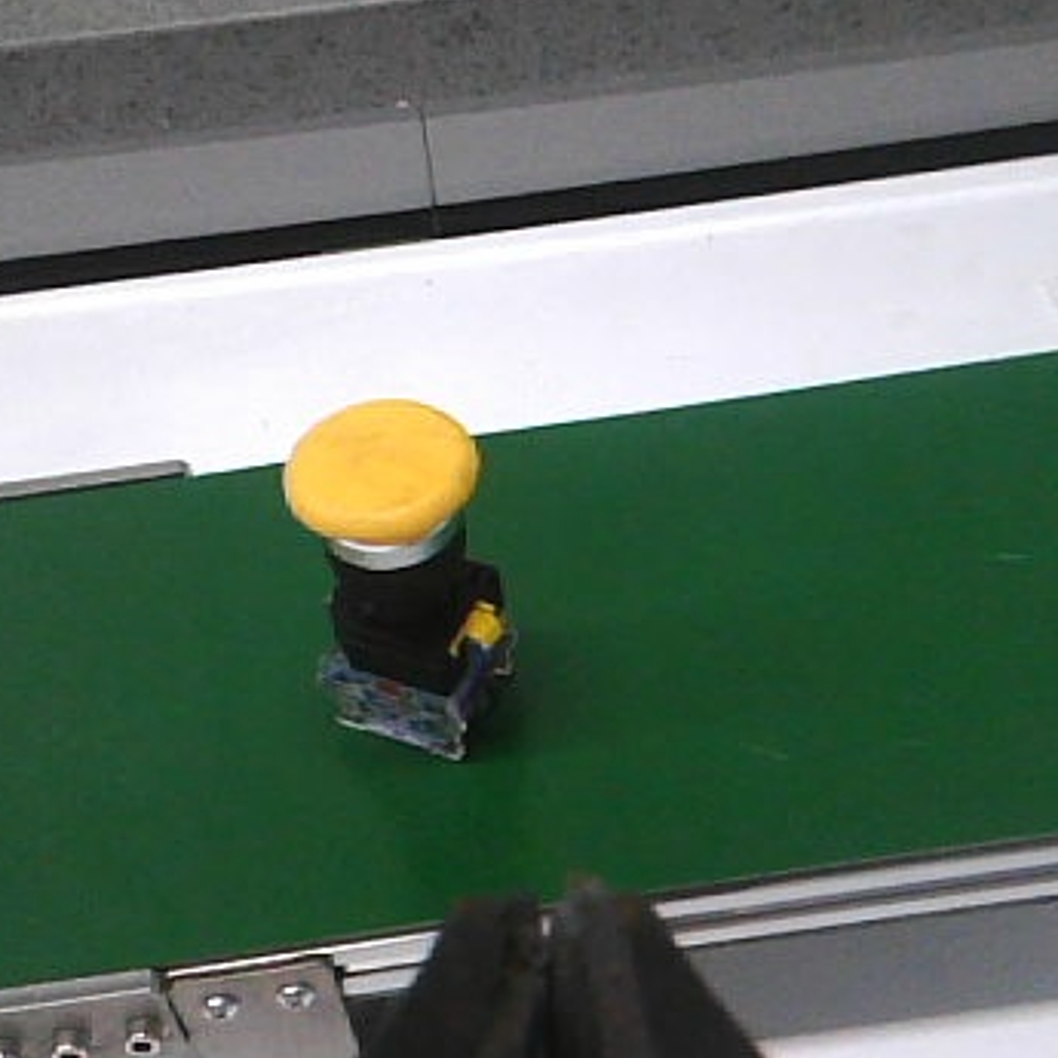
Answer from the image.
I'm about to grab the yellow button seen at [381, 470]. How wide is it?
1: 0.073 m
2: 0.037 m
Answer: 2
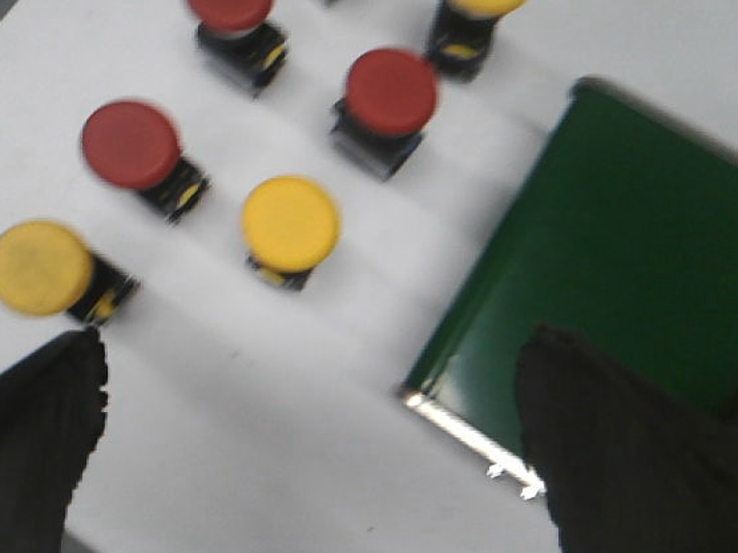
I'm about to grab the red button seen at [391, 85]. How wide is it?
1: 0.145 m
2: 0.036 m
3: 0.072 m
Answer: 2
